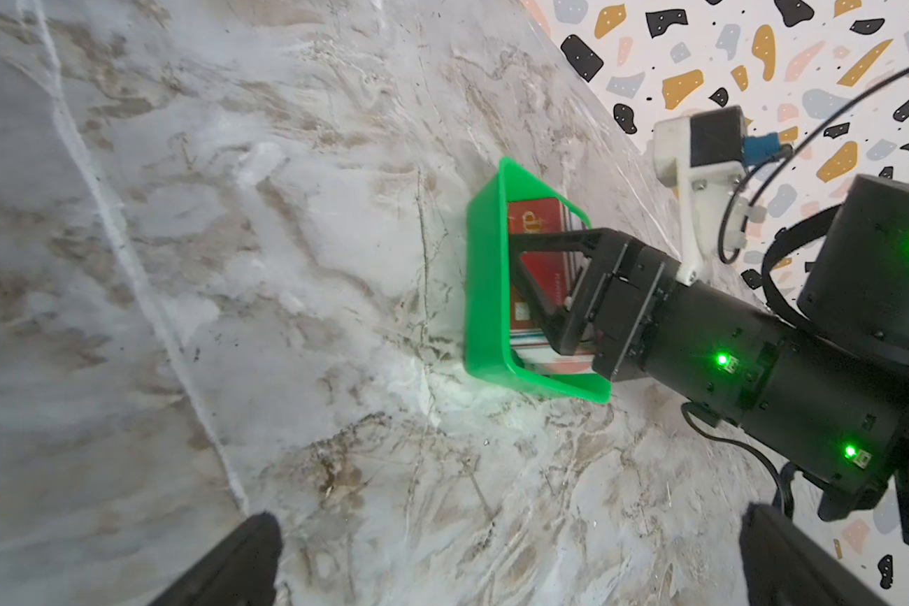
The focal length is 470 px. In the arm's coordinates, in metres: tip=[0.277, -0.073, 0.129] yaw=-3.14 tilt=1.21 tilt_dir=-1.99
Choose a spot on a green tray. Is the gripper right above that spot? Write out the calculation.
Green tray: at (490, 363)
Going straight down, the gripper lands at: (258, 555)
Gap right in the image ≈ 0.086 m
Gap up in the image ≈ 0.084 m
Image right, in the arm's axes = (cos(yaw), sin(yaw)) = (cos(-3.14), sin(-3.14)) = (-1.000, -0.002)
Image up, in the arm's axes = (-sin(yaw), cos(yaw)) = (0.002, -1.000)
Move = gap right × image right + gap up × image up = 0.086 × (-1.000, -0.002) + 0.084 × (0.002, -1.000) = (-0.086, -0.084) m
Target = tip + move = (0.277, -0.073) + (-0.086, -0.084) = (0.191, -0.157) m
Length of the move = √((-0.086)² + (-0.084)²) = 0.120 m
Lined up (within 0.02 m)? 0.120 ≥ 0.02, so no
